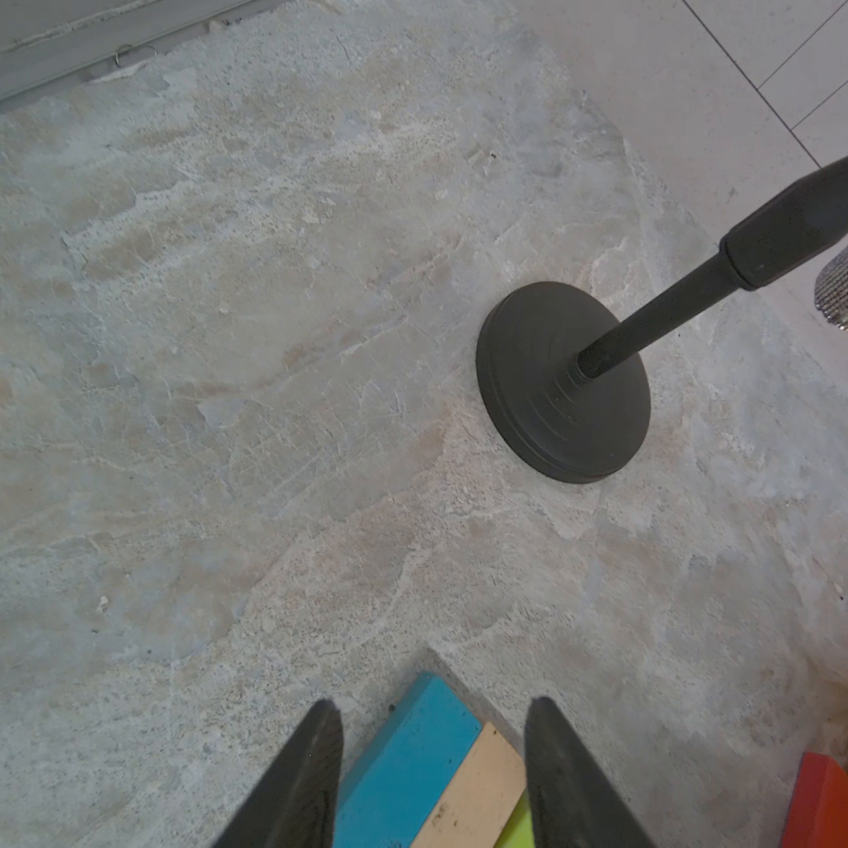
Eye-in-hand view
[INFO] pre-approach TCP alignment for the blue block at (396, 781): Left by 1 centimetre, down by 9 centimetres
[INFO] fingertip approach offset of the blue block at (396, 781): 4 centimetres
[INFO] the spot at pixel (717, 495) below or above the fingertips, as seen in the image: Above
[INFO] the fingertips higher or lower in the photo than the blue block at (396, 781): Higher
